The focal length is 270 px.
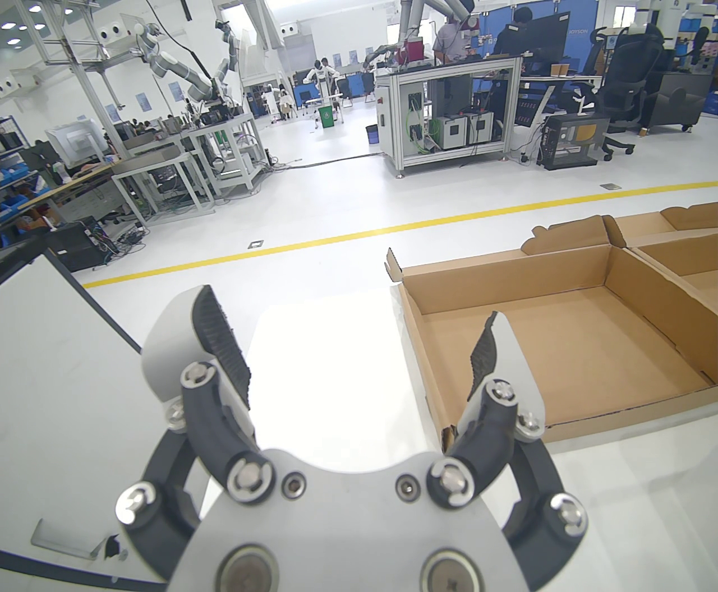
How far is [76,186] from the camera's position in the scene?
2678 millimetres

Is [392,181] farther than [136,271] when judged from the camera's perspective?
Yes

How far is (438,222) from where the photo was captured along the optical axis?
2012 mm

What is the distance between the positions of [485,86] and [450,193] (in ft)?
6.505

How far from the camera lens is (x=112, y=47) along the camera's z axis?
274.9 cm

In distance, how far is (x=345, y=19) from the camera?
4.628 meters

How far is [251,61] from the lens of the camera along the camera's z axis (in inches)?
205.02

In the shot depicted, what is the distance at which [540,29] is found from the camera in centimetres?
217.9

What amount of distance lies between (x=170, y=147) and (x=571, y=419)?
408.6 cm

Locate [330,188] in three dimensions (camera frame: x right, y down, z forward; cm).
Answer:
(-21.4, -125.7, 301.2)

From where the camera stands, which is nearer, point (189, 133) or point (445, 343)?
point (445, 343)

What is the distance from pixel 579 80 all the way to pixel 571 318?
3.281 m

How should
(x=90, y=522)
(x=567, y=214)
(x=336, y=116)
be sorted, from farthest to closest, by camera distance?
(x=336, y=116) → (x=567, y=214) → (x=90, y=522)

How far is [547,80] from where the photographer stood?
2154 millimetres

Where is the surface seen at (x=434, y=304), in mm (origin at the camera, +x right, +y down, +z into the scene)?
(129, 7, 408)

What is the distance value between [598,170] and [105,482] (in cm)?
357.0

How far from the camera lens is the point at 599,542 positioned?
186 millimetres

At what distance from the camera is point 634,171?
2.157m

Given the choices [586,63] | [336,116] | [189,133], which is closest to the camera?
[586,63]

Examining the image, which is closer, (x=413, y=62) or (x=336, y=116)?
(x=413, y=62)

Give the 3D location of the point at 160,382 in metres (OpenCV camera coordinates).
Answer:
(-0.063, 0.027, 0.086)

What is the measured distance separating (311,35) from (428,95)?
13.437ft

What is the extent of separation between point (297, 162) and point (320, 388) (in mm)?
4360
